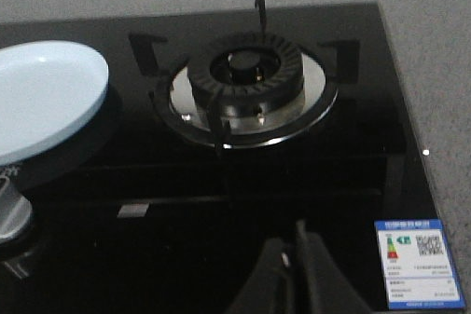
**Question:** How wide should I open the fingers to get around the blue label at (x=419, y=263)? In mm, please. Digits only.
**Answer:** 46

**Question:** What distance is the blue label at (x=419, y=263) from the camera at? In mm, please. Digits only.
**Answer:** 307

